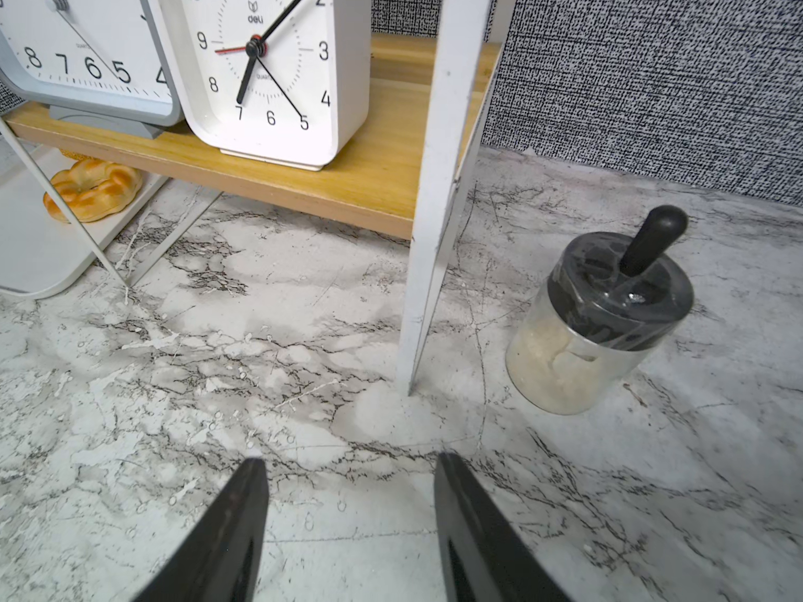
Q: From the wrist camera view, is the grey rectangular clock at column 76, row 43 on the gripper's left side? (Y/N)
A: Y.
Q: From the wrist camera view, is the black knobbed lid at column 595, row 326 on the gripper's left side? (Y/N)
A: N.
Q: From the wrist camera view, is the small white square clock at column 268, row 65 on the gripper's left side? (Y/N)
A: Y.
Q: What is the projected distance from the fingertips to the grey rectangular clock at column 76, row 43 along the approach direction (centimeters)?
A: 16.5 cm.
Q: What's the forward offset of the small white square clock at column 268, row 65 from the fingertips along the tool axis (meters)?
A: 0.118 m.
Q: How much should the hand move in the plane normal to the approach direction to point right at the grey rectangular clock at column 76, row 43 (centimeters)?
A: Left by 15.4 cm; up by 10.9 cm.
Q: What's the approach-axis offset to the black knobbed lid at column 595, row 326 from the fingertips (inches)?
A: 3.8 in.
